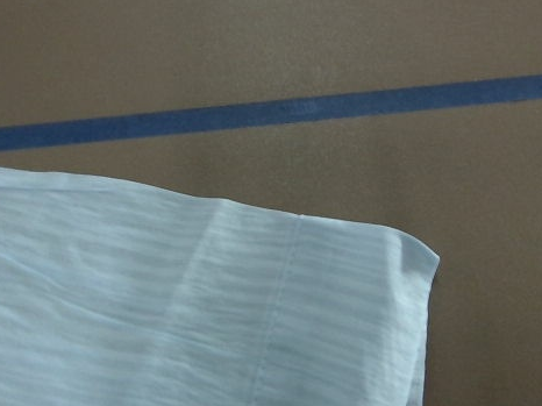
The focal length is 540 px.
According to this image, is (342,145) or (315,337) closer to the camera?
(315,337)

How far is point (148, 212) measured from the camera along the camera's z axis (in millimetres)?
193

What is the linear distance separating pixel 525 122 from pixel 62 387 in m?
0.182

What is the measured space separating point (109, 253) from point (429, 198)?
11.2 centimetres

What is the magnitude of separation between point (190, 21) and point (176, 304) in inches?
4.52

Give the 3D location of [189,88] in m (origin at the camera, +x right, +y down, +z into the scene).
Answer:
(-0.032, -0.044, 0.210)

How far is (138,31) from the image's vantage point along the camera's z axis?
0.725ft

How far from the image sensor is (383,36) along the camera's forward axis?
210mm

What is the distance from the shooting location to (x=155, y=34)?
8.66 inches

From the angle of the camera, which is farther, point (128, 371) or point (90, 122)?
point (90, 122)

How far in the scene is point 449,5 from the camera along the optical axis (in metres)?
0.212

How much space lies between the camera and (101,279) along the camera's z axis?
0.186m

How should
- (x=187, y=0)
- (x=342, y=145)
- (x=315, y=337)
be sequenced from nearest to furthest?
(x=315, y=337) < (x=342, y=145) < (x=187, y=0)

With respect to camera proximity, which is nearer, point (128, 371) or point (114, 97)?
point (128, 371)

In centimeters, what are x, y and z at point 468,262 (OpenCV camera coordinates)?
(6.6, 2.0, 17.7)

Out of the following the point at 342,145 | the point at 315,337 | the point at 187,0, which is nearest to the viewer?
the point at 315,337

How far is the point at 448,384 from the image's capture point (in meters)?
0.165

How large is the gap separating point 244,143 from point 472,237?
3.45 inches

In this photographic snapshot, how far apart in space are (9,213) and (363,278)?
5.00 inches

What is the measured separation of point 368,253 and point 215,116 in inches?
3.03

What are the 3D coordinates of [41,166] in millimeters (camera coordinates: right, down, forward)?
(-85, -13, 204)

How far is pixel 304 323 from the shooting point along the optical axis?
6.81 inches

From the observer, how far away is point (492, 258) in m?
0.176
